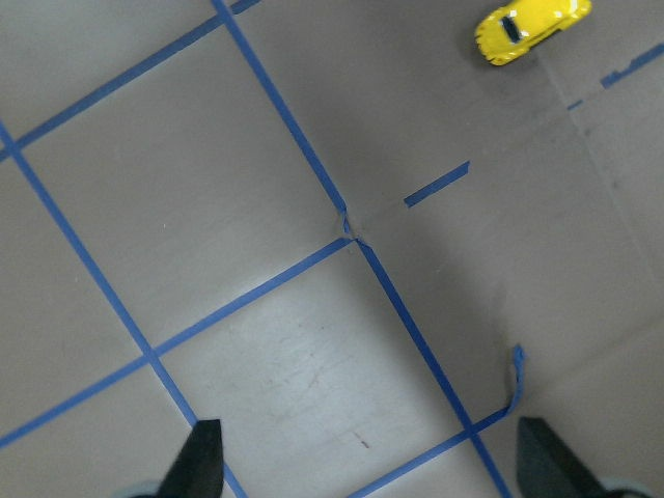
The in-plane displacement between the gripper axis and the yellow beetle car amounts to 153 millimetres right and 230 millimetres up.
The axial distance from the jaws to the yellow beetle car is 292 millimetres.
